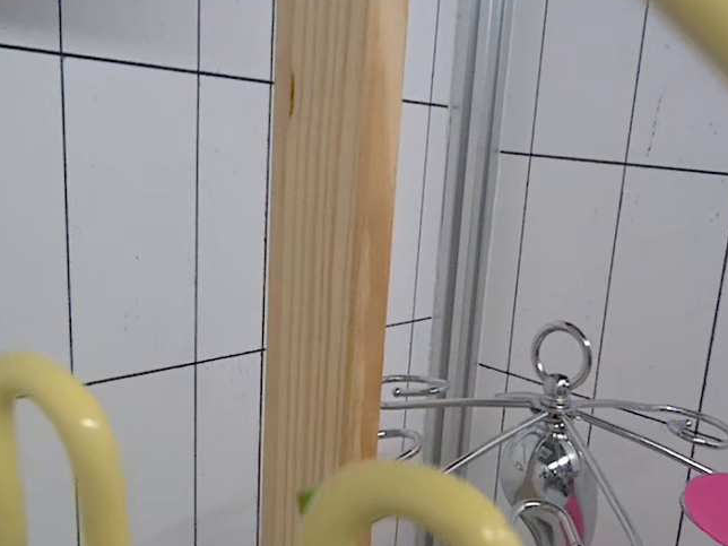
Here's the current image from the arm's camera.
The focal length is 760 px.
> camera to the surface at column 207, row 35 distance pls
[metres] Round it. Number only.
0.44
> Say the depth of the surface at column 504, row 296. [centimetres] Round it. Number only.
61
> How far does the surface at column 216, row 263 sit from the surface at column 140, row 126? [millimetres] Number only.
89
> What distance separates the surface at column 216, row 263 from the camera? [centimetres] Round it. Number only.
47
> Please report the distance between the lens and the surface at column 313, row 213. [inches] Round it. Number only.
10
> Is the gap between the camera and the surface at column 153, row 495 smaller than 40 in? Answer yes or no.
yes
